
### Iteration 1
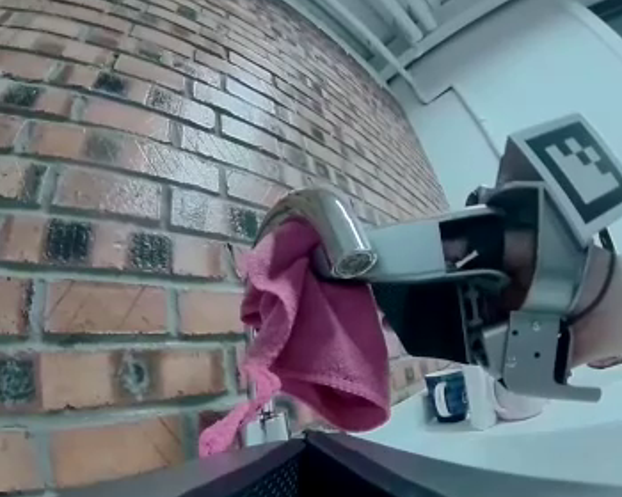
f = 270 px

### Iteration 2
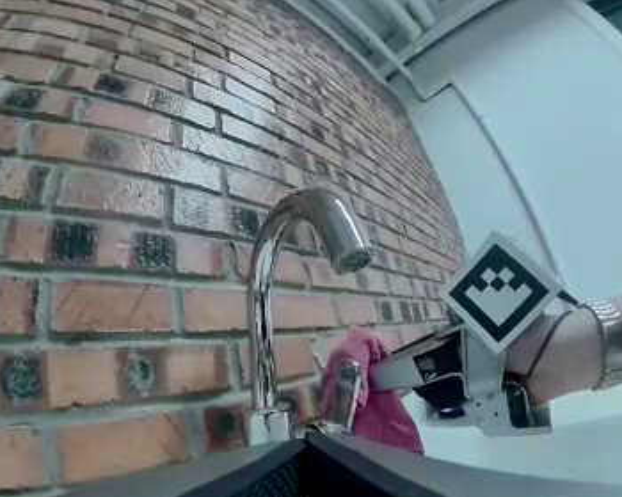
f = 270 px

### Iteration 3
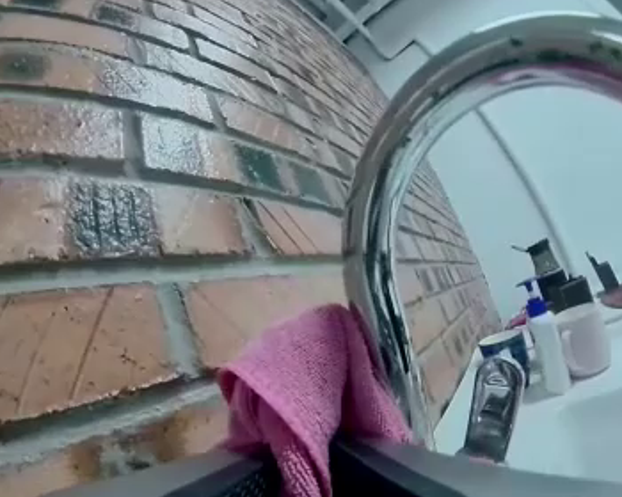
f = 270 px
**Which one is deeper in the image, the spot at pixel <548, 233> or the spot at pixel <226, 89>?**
spot at pixel <548, 233>

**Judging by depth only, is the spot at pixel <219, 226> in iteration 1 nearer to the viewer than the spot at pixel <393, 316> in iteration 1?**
no

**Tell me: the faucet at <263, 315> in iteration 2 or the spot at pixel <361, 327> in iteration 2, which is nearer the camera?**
faucet at <263, 315> in iteration 2

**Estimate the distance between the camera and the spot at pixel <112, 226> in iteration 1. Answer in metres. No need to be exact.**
0.23

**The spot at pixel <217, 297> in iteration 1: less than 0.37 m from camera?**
yes

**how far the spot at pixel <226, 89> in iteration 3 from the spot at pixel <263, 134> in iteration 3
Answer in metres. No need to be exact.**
0.06

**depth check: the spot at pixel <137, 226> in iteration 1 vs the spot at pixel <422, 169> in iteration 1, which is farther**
spot at pixel <422, 169> in iteration 1

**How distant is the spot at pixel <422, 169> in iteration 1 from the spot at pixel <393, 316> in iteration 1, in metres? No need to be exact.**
1.34

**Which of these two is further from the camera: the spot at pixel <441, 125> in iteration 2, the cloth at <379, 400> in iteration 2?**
spot at pixel <441, 125> in iteration 2

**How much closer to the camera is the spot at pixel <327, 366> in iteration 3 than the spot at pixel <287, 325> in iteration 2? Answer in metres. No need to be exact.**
0.24

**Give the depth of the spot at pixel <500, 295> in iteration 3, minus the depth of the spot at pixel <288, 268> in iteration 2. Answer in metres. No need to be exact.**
0.78

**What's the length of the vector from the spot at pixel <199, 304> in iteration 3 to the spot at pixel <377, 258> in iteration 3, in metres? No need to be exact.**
0.09

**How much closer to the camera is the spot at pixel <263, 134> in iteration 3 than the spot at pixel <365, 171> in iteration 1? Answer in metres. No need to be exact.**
0.48

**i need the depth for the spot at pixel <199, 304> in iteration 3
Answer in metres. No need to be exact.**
0.13

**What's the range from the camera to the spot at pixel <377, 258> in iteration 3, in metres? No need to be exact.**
0.10

